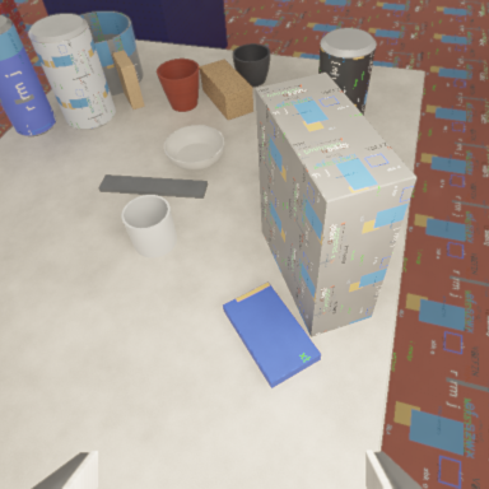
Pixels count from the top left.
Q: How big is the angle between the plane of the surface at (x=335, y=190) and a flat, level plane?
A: Approximately 1°.
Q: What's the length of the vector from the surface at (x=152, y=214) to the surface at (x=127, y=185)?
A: Approximately 71 millimetres.
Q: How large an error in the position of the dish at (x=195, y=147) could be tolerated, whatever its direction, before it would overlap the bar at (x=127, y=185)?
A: Approximately 13 millimetres.
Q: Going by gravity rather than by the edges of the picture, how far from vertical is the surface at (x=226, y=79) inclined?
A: Approximately 90°.
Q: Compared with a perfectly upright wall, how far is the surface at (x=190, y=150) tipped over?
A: Approximately 88°.
